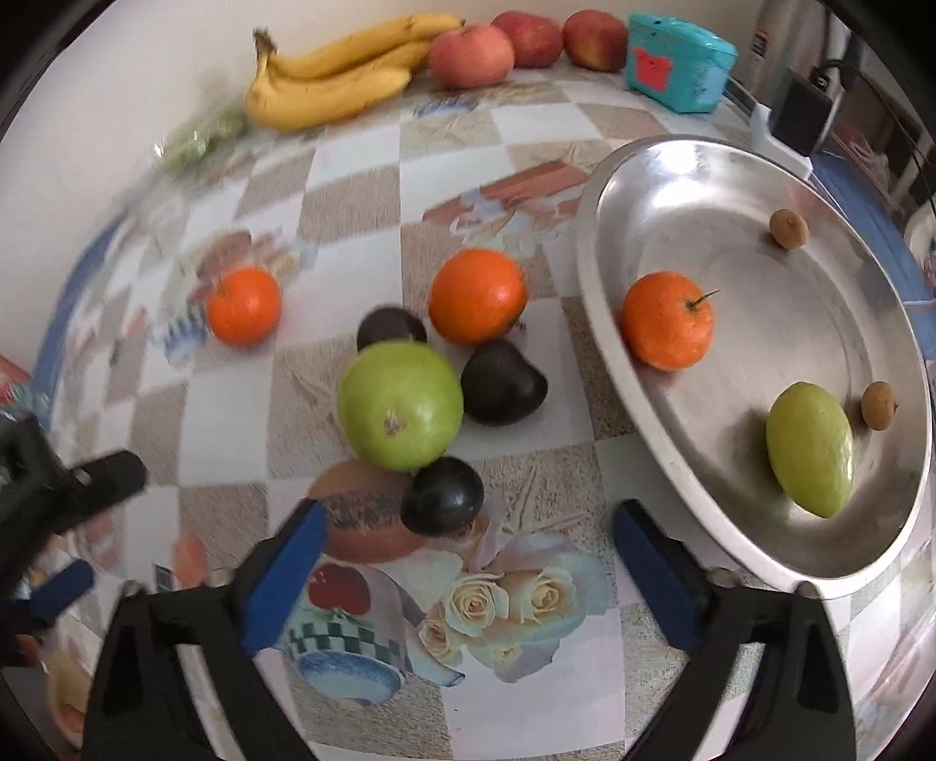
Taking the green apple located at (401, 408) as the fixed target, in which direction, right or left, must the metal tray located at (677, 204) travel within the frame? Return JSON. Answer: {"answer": "left"}
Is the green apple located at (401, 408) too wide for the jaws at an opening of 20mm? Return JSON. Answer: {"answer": true}
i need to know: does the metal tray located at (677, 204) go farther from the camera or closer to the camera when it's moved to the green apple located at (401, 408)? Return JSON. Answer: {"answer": "closer"}
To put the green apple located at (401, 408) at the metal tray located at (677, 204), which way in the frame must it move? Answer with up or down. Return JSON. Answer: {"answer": "up"}
